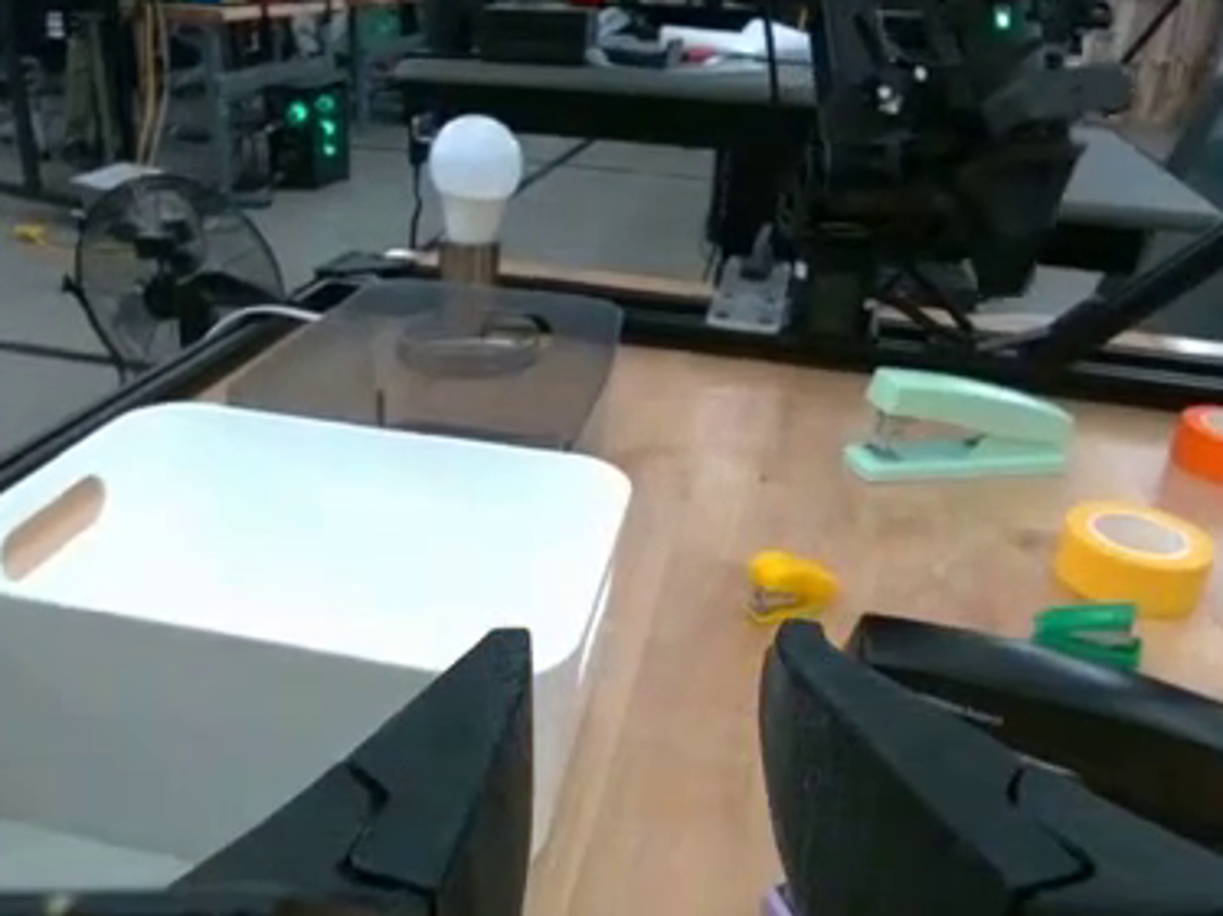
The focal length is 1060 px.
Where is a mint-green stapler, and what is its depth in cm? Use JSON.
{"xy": [966, 430], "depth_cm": 61.4}
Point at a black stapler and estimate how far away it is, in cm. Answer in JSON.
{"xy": [1198, 763], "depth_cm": 30.7}
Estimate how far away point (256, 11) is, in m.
4.339
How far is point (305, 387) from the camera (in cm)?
49.8
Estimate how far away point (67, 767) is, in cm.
30.5
